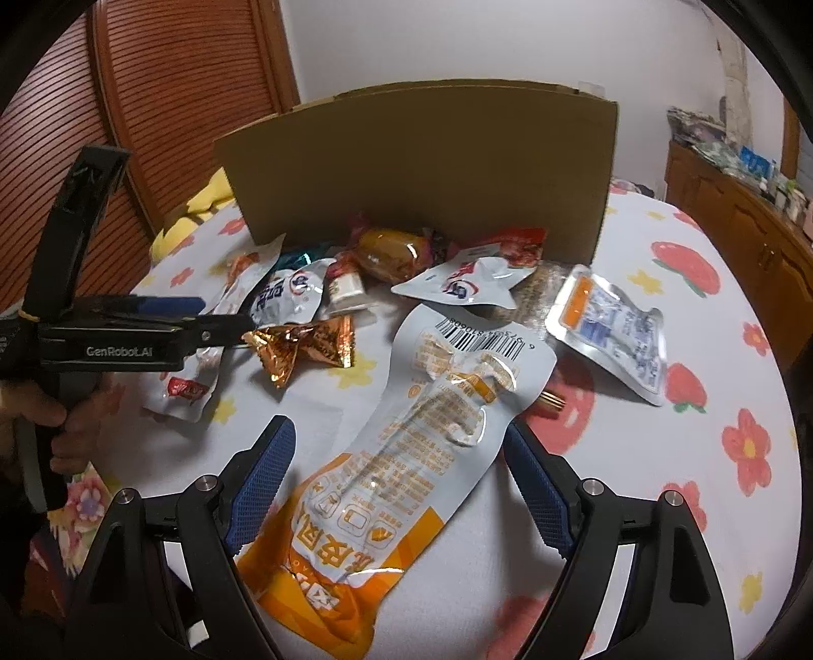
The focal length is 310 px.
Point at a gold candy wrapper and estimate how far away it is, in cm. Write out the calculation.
Pixel: (329, 342)
Opposite edges: (260, 359), (354, 345)
Size in the image = √((354 - 260)² + (359 - 345)²) = 95 px
True size ≈ 5.0 cm
Distance = focal length · true size / size in the image = 310 · 5.0 / 95 = 16.3 cm
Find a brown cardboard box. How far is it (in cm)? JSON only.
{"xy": [467, 159], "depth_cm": 16.0}
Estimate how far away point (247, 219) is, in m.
0.25
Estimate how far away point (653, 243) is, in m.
0.20
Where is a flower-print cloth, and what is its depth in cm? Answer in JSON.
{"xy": [487, 534], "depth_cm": 9.8}
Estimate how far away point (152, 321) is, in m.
0.11
